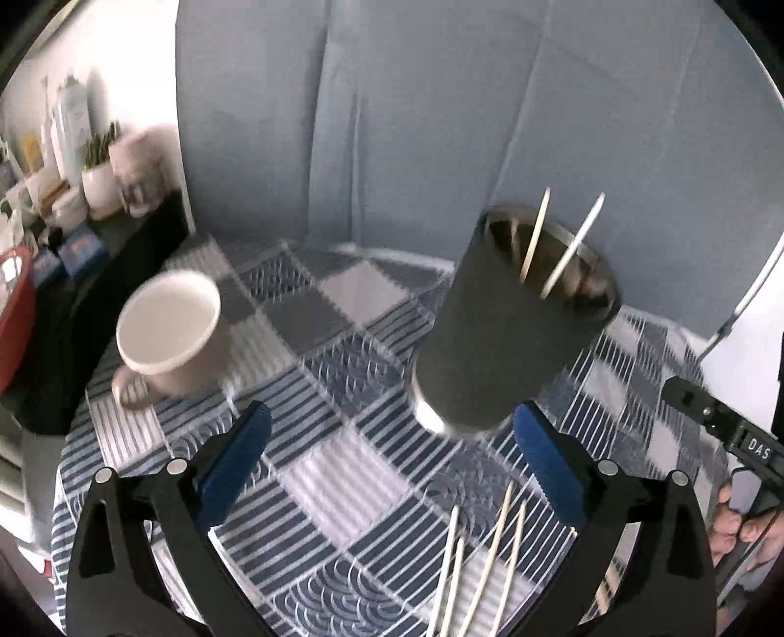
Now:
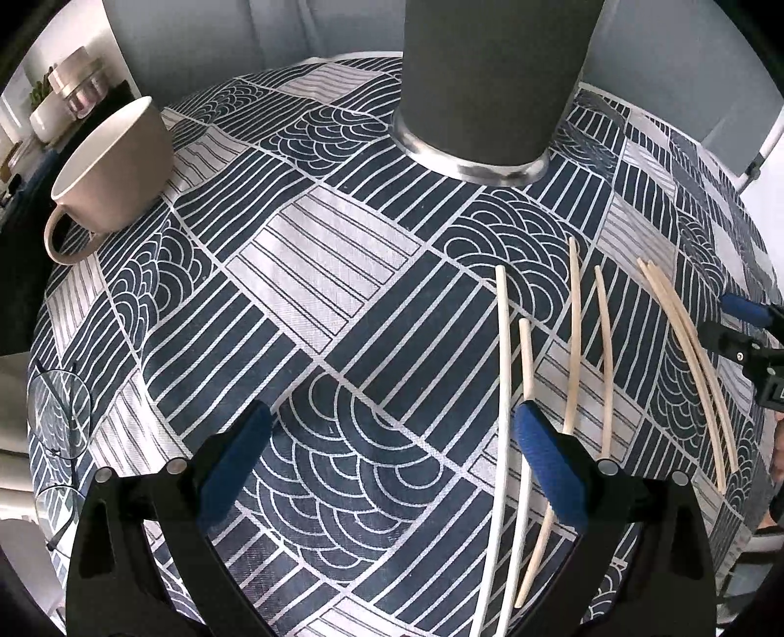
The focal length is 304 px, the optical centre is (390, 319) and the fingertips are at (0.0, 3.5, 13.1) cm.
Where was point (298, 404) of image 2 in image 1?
[327, 571]
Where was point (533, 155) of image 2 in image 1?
[503, 418]
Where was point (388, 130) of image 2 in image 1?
[404, 378]
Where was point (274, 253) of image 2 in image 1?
[316, 477]
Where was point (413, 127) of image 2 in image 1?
[423, 391]
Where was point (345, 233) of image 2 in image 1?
[364, 473]
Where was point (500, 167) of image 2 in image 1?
[476, 428]
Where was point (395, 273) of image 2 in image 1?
[392, 506]
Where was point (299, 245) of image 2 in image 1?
[333, 475]
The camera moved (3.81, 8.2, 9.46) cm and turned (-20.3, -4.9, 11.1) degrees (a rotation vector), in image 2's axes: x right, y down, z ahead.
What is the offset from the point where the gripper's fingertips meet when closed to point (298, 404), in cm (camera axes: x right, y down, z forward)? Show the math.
Match in image 1: (327, 571)
Lens distortion: noticeable, but triangulation still works here
With the camera's turn undone = (327, 571) rotated by (20.3, 4.9, -11.1) degrees = (394, 429)
Shift in x = 394 − 298 = 96 px
Pixels from centre = 394 − 390 = 4 px
Depth = (focal length × move right − pixels from centre × move ahead) ÷ shift = (304 × 3.81 − 4 × 9.46) ÷ 96 = (1158.24 − 37.84) ÷ 96 = 1120.4 ÷ 96 = 11.7 cm
Right of the camera ≈ -3.8 cm
Down from the camera ≈ 3.5 cm
Offset = (right, down, depth) − fingertips = (-3.8, 3.5, 11.7) − (0.0, 3.5, 13.1) = (-3.8, 0.0, -1.4) cm
Would the fingertips close on that exact spot? maybe
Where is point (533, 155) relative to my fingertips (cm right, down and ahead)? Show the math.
Match in image 1: (503, 418)
Lens distortion: too large to triangulate
Estimated depth ≈ 15.5 cm
Right of the camera ≈ 9.0 cm
Down from the camera ≈ -10.4 cm
Offset = (right, down, depth) − fingertips = (9.0, -10.4, 15.5) − (0.0, 3.5, 13.1) = (9.0, -13.9, 2.4) cm
Would the fingertips close on that exact spot? no
